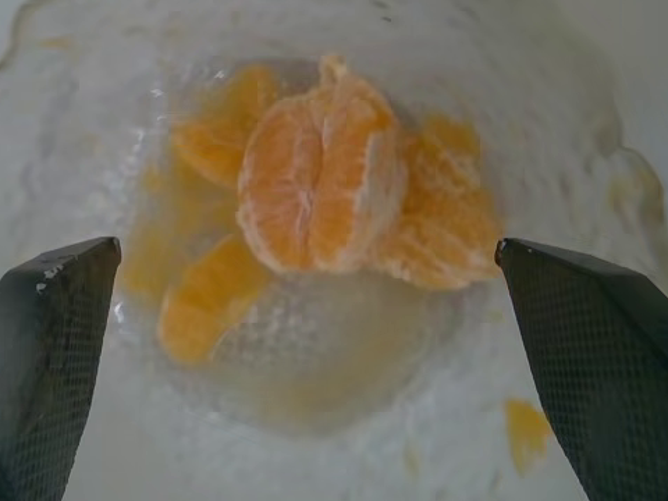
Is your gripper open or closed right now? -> Open
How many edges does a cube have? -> Twelve
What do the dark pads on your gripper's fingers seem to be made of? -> They look like textured black rubber or plastic.
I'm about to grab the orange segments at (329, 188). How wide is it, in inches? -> 1.9
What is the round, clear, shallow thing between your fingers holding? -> Pieces of peeled citrus fruit
